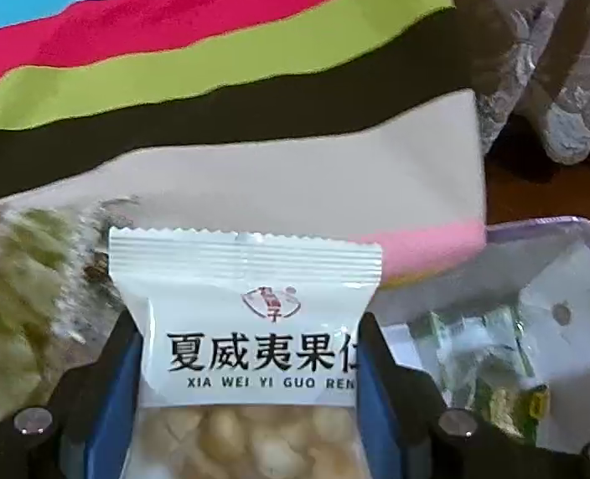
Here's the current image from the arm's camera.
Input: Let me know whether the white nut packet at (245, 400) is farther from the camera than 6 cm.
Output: yes
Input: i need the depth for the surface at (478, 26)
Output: 71.0 cm
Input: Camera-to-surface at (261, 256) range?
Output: 11.3 cm
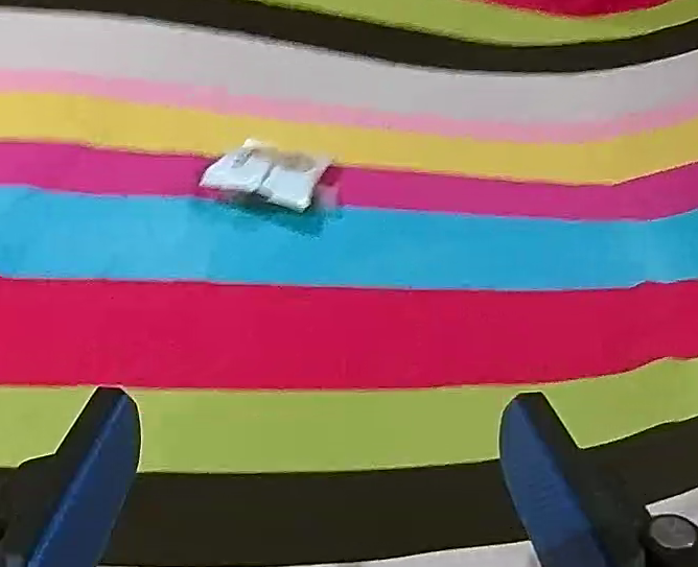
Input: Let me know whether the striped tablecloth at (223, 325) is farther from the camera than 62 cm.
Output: no
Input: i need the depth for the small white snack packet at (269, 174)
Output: 36.7 cm
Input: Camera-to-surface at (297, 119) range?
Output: 45.2 cm
